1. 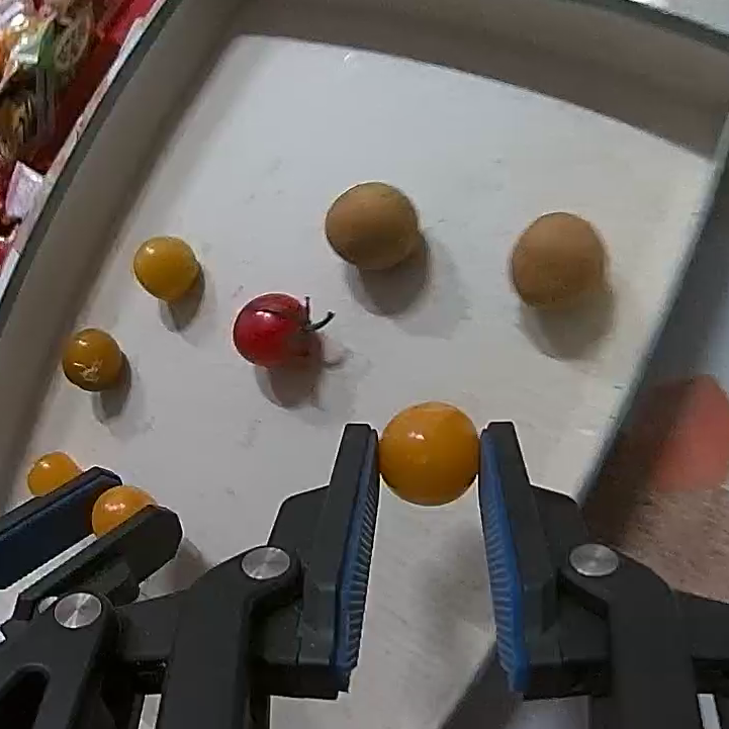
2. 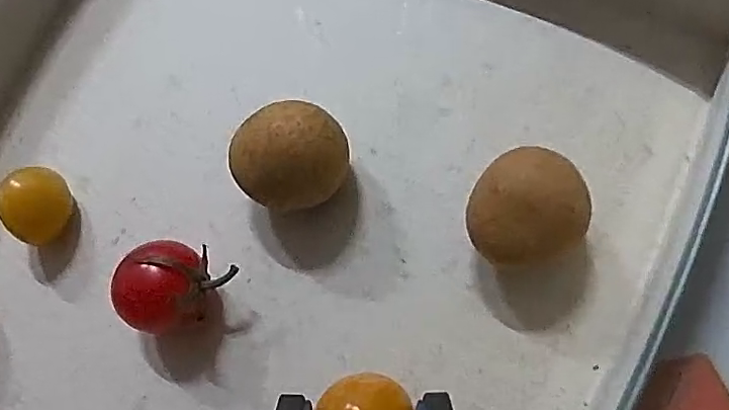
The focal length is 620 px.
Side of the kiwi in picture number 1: right.
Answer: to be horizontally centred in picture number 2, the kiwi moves left.
